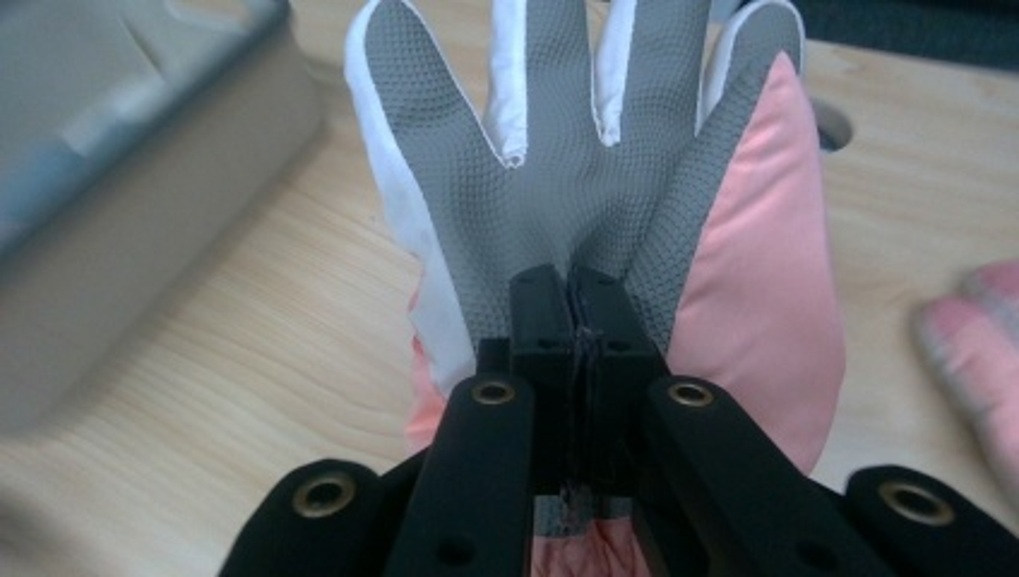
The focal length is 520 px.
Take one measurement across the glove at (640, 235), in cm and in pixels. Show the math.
Actual span ≈ 10.1 cm
Opposite edges: (395, 235), (825, 235)
Span in pixels = 825 - 395 = 430 px
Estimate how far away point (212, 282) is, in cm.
28.5
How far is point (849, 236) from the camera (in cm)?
26.5
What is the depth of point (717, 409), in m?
0.068
